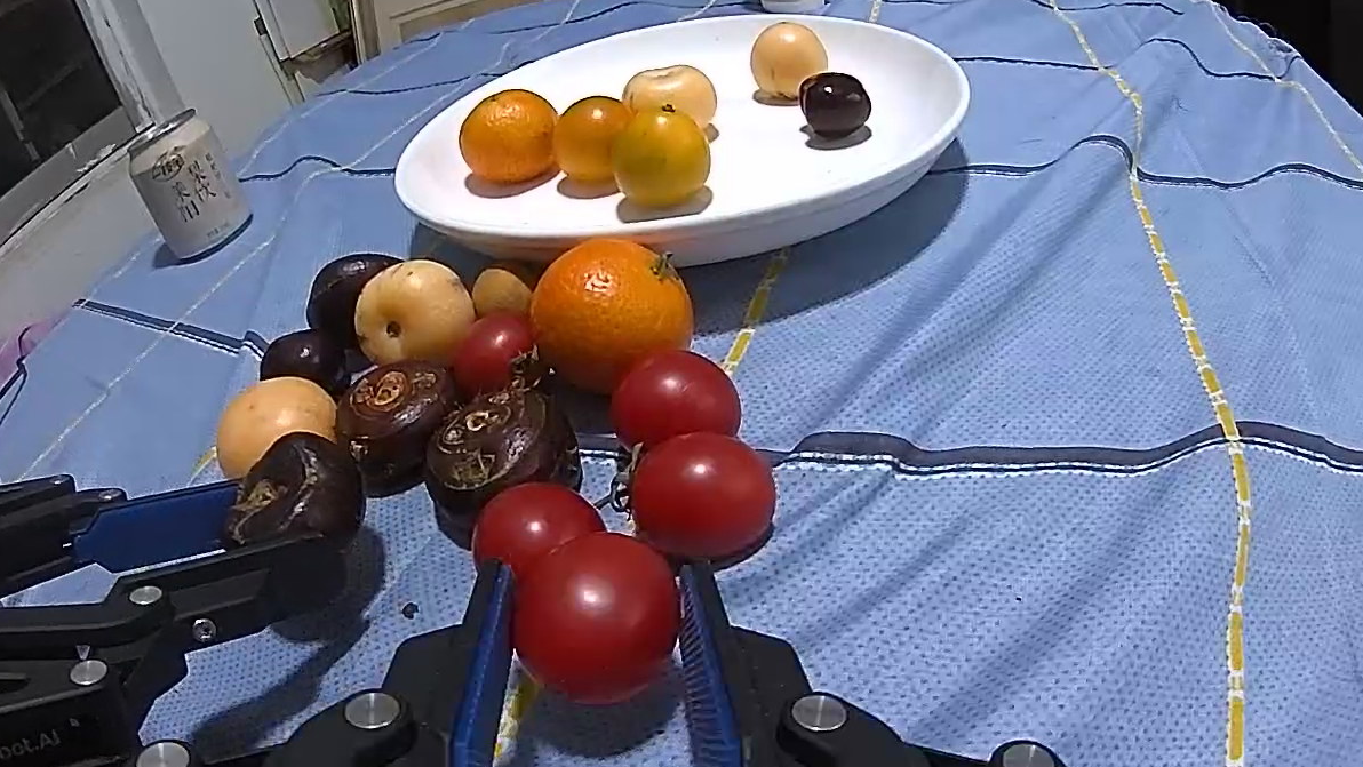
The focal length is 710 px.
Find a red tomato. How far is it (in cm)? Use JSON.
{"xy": [596, 610], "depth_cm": 11.2}
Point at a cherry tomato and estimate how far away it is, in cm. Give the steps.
Position in the image: (704, 497)
Opposite edges: (631, 495), (774, 495)
Size in the image = 774 - 631 = 143 px
Real size: about 3.1 cm
Distance = focal length * real size / size in the image = 710 * 3.1 / 143 = 15.4 cm
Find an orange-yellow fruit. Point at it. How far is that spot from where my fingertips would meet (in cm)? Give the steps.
Where the fingertips would meet: at (603, 596), depth: about 12.9 cm
Orange-yellow fruit: at (608, 301), depth: about 18.3 cm
Forward = object depth - fingertip depth = 18.3 - 12.9 = 5.4 cm
Right of the fingertips: about 0.2 cm
Down from the fingertips: about -6.3 cm
Straight-line distance = sqrt(forward^2 + right^2 + down^2) = sqrt(5.4^2 + 0.2^2 + (-6.3)^2) = 8.3 cm
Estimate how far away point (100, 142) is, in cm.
112.8
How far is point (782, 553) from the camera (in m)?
0.15
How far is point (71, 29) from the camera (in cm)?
100.3
